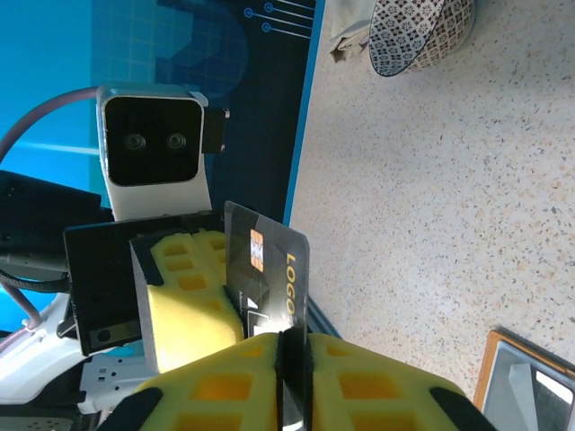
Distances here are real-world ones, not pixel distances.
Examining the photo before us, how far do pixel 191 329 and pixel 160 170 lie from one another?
0.085m

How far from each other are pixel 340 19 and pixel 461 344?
0.451 metres

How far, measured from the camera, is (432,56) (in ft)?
1.022

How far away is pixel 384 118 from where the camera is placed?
0.450 m

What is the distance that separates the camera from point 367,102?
49.3cm

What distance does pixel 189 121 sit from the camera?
0.542ft

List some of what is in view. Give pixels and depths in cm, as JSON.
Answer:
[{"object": "speckled beige table", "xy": [431, 206], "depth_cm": 36.1}, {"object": "thin black plastic credit card", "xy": [274, 269], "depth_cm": 9.4}, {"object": "black-and-white patterned bowl", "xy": [420, 31], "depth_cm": 35.0}, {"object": "tan-orange leather card holder", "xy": [486, 368], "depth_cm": 28.1}]

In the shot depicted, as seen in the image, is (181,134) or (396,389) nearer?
(396,389)

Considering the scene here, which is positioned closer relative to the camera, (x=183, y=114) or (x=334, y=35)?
(x=183, y=114)

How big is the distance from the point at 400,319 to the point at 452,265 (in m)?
0.099

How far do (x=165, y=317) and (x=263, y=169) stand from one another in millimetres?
700

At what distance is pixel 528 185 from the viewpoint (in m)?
0.265

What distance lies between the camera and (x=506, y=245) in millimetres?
279

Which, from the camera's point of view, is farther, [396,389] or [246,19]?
[246,19]

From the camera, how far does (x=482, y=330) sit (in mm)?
294

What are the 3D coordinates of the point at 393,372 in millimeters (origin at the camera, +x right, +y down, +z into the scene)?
(20, 30, 68)

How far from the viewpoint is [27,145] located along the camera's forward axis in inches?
25.39

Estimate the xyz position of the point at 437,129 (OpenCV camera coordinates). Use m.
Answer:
(0.152, -0.092, 0.360)
